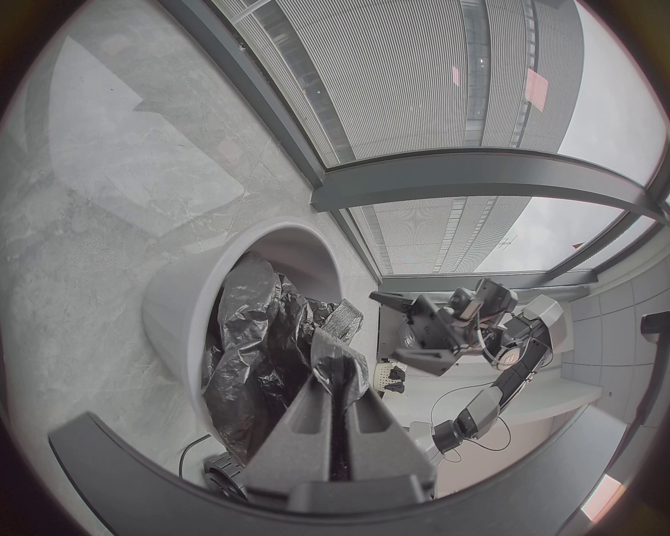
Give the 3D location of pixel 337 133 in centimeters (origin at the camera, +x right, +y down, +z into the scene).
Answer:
(1.0, -47.7, 54.5)

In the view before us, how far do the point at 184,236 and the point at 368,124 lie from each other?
0.608 metres

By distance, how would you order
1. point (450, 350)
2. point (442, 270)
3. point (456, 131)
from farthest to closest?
point (442, 270) > point (456, 131) > point (450, 350)

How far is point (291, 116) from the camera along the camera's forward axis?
17.63 inches

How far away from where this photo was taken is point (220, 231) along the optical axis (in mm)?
320

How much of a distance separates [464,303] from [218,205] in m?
0.446

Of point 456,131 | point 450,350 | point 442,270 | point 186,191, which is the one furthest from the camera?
point 442,270

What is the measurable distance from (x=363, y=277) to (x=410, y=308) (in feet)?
3.684

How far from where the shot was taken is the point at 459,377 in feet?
6.125

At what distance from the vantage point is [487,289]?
8.65 inches

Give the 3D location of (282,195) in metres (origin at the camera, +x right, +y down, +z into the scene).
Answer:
(-0.154, -0.212, 0.495)

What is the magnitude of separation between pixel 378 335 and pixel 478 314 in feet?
6.347

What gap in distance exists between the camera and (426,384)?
6.321 feet

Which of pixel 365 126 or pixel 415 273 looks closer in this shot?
pixel 365 126

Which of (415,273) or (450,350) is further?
(415,273)

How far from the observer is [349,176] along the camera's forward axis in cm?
61.1

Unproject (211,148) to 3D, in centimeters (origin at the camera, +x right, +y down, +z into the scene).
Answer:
(-24.9, -24.3, 27.7)

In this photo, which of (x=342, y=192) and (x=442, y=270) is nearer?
(x=342, y=192)

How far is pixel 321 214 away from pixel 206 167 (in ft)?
1.610

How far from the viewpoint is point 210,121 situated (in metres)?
0.259

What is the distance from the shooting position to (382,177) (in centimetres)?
55.2

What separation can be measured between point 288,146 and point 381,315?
1912mm

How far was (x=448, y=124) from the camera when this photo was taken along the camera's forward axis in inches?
16.32
